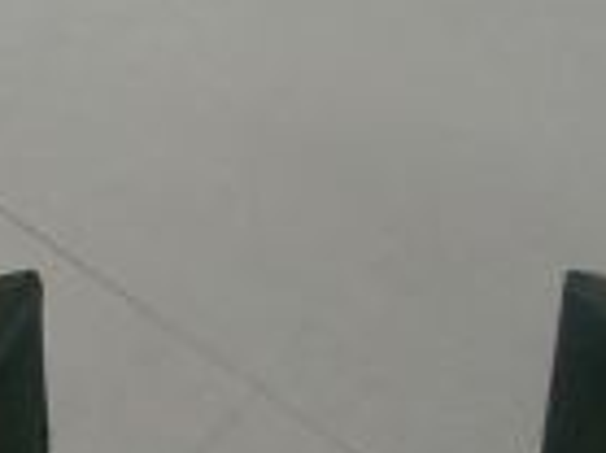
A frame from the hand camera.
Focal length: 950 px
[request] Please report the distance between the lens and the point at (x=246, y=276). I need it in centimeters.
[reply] Close to 18.6 cm.
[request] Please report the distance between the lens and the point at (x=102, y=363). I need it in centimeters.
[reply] Close to 17.4 cm.
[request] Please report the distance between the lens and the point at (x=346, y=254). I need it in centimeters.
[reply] Close to 18.9 cm.
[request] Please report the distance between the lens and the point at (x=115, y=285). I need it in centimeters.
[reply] Close to 18.5 cm.
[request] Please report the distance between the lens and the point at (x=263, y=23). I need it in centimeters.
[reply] Close to 23.2 cm.
